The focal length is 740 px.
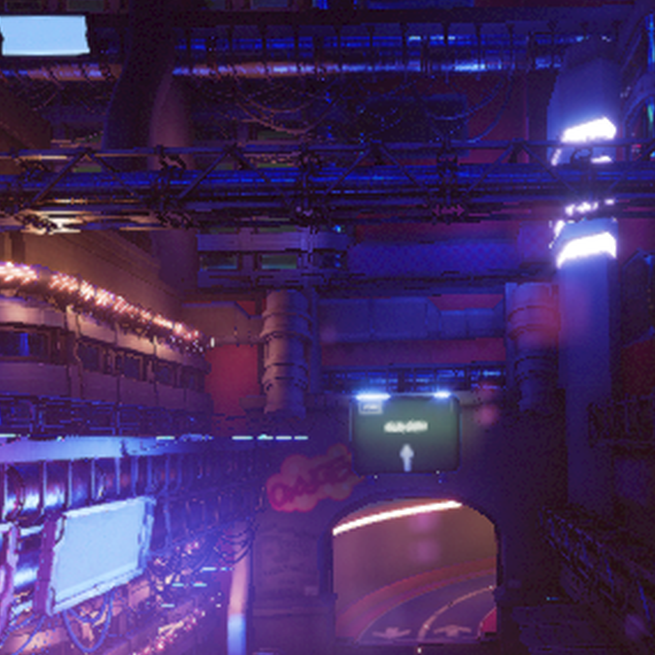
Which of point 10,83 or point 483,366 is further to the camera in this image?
point 10,83

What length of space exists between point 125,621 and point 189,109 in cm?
4265

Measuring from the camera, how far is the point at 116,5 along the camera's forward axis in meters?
70.0

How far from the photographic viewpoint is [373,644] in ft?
173

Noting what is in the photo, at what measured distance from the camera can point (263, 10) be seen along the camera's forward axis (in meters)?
67.6

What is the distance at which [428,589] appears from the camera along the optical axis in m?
71.3

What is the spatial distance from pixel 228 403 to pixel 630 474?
28975 millimetres

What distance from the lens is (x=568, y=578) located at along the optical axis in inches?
1729

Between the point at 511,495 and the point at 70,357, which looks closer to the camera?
the point at 70,357

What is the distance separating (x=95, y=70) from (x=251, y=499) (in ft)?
116

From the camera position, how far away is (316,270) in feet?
209

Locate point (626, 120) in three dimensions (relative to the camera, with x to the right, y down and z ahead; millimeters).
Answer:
(18891, -12675, 46401)

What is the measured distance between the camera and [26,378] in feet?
111

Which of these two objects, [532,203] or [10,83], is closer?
[532,203]

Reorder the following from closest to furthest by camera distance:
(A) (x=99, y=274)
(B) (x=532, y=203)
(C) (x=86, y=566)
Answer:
(C) (x=86, y=566)
(B) (x=532, y=203)
(A) (x=99, y=274)

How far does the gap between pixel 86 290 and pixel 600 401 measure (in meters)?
31.2

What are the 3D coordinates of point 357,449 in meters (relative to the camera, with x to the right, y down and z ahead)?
(2.25, 8.67, 50.81)

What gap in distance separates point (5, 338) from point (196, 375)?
21.4 m

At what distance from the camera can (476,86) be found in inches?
2559

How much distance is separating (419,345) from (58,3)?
138 ft

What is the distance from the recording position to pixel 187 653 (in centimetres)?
4691

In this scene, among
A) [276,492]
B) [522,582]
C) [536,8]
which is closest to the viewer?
[522,582]

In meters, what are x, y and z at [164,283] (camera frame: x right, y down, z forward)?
(-10.31, -2.31, 53.01)
